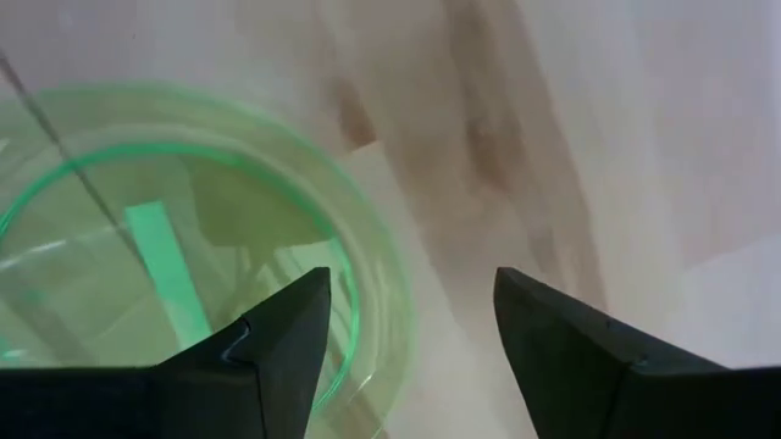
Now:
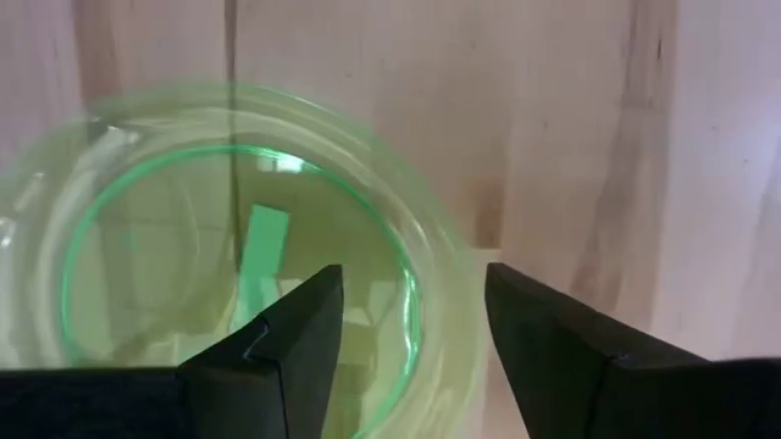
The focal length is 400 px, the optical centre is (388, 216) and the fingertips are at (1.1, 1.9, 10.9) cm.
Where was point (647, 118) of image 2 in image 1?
out of view
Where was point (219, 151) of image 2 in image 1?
[60, 173]
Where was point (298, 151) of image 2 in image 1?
[137, 141]
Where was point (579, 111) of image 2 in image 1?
out of view
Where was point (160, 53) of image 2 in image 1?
out of view
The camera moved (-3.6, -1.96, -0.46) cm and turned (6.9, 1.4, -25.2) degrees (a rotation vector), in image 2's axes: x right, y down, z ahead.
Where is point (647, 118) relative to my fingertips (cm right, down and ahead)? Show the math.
Match in image 1: out of view, so can't triangulate
Depth by eye ≈ 12.5 cm
Right of the camera = (x - centre x) · depth / focal length = (647 - 388) · 12.5 / 400 = 8.1 cm
Down from the camera = (y - centre y) · depth / focal length = (118 - 216) · 12.5 / 400 = -3.1 cm
Offset = (right, down, depth) - fingertips = (8.1, -3.1, 12.5) - (1.1, 1.9, 10.9) = (7.0, -5.0, 1.6) cm
Between the fingers? no
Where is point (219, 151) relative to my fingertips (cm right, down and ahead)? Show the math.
Match in image 1: (60, 173)
Lens distortion: small
Corrected for the turn = (60, 173) rotated by (-6.9, -1.4, 25.2) degrees = (92, 83)
Disparity in x = 92 - 219 = -127 px
Pixels from centre = 92 - 388 = -296 px
Depth = (focal length · move right - pixels from centre · move ahead) / disparity = (400 · (-3.6) - (-296) · (-0.46)) / (-127) = (-1440 - 136.16) / (-127) = -1576.16 / (-127) = 12.4 cm
Right of the camera = (x - centre x) · depth / focal length = (219 - 388) · 12.4 / 400 = -5.2 cm
Down from the camera = (y - centre y) · depth / focal length = (151 - 216) · 12.4 / 400 = -2.0 cm
Offset = (right, down, depth) - fingertips = (-5.2, -2.0, 12.4) - (1.1, 1.9, 10.9) = (-6.3, -3.9, 1.5) cm
Between the fingers? no
